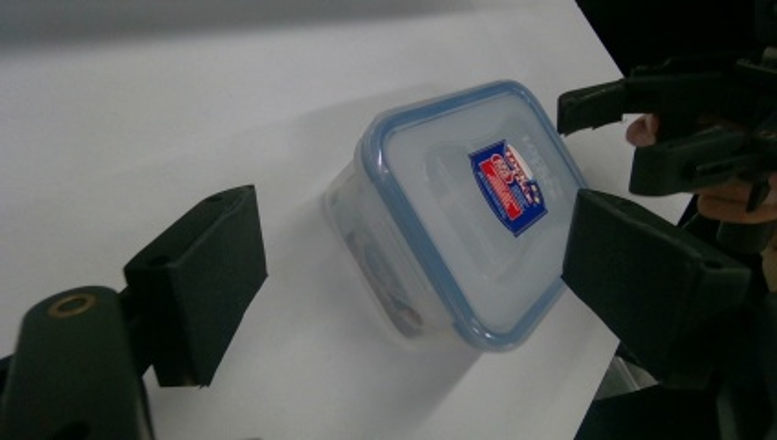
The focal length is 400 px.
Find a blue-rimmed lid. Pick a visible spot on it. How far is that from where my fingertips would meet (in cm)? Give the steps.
Where the fingertips would meet: at (424, 227), depth ≈ 11.2 cm
Blue-rimmed lid: at (475, 198), depth ≈ 14.5 cm
Forward = object depth - fingertip depth = 14.5 - 11.2 = 3.3 cm
Right of the fingertips ≈ 2.2 cm
Down from the fingertips ≈ -1.0 cm
Distance = sqrt(forward^2 + right^2 + down^2) = sqrt(3.3^2 + 2.2^2 + (-1.0)^2) = 4.1 cm
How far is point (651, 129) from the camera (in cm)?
23.5
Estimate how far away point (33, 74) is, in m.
0.125
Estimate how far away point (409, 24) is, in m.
0.255
